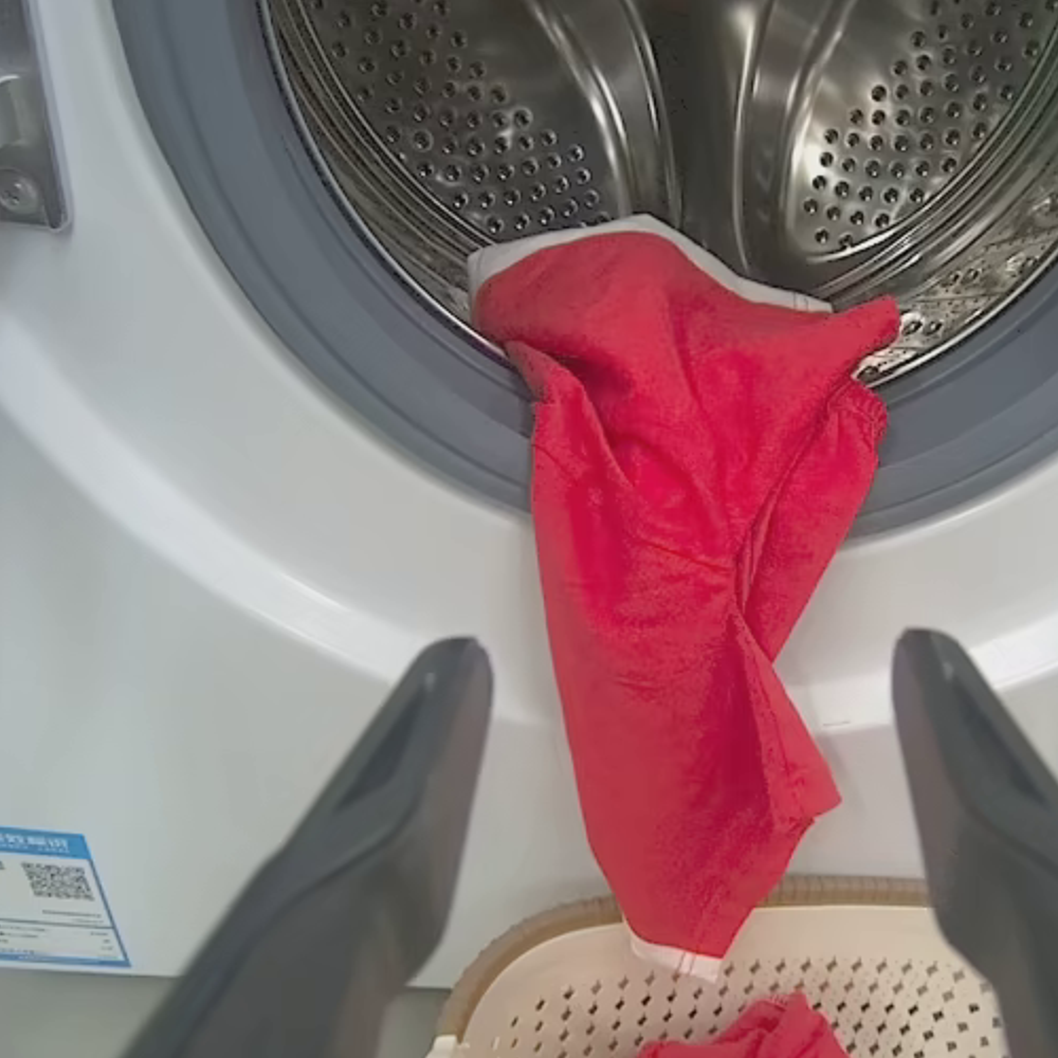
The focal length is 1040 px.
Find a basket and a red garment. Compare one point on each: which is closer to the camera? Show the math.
Basket: pixel (561, 1010), depth ~ 42.9 cm
Red garment: pixel (712, 422), depth ~ 33.8 cm
Depths: 33.8 < 42.9
Answer: red garment
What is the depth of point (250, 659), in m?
0.357
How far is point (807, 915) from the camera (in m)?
0.444
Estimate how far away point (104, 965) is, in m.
0.479
